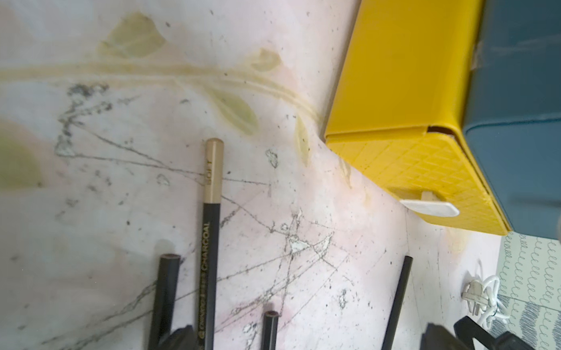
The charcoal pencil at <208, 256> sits 11.5cm from the camera.
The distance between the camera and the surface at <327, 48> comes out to 16.7cm.
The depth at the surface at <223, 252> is 12.6cm.
